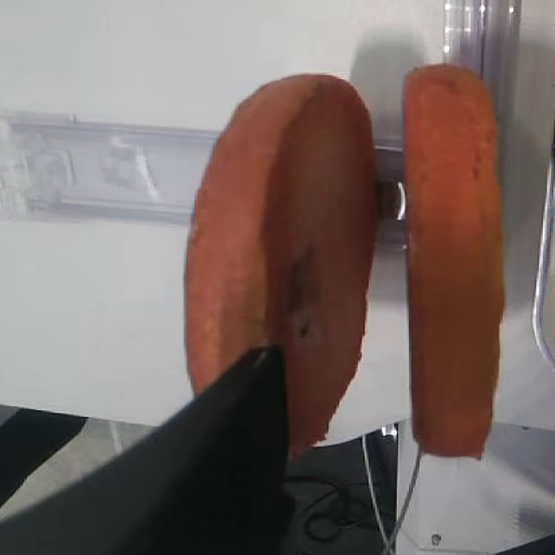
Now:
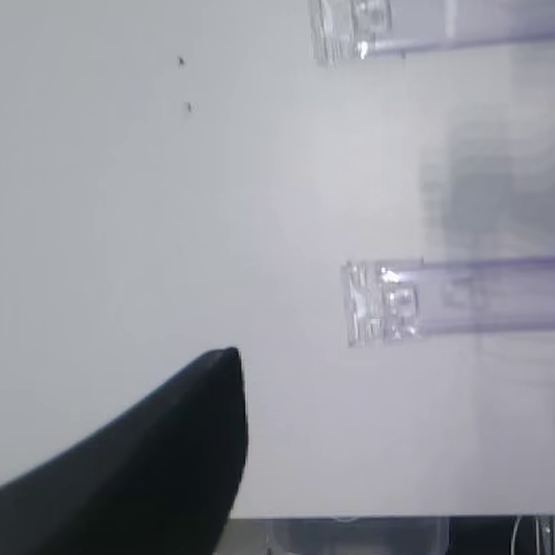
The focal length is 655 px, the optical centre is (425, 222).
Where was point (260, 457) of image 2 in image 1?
out of view
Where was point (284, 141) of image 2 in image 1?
out of view
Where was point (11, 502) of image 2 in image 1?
on the gripper
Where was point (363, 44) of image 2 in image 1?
out of view
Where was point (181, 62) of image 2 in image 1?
out of view
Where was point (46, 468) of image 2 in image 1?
on the gripper
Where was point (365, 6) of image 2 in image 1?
out of view
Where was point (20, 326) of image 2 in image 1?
out of view
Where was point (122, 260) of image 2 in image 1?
out of view
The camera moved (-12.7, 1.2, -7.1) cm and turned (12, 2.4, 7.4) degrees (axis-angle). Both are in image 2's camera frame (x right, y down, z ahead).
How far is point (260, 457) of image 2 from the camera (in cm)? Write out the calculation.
In image 1: out of view, so can't triangulate
Depth ≈ 32.2 cm
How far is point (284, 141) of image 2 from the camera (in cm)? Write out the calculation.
In image 1: out of view, so can't triangulate
Depth ≈ 29.4 cm
